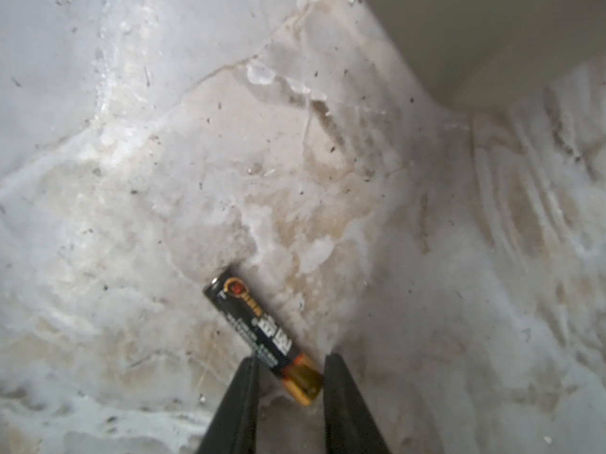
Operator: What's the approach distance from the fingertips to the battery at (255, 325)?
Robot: 0.6 cm
